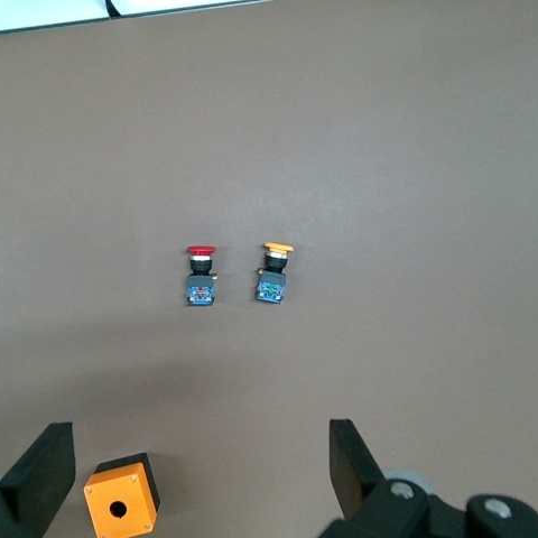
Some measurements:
20 cm forward along the gripper axis — would that still leave it short of the red-capped button @ (198, 249)?
[A] No
[B] Yes
-> B
How far to the side of the end effector does the red-capped button @ (198, 249) lie?
[A] 3 cm right
[B] 3 cm left
-> B
camera image wise should i go up or down to be aiming at the red-capped button @ (198, 249)
[A] down
[B] up
-> B
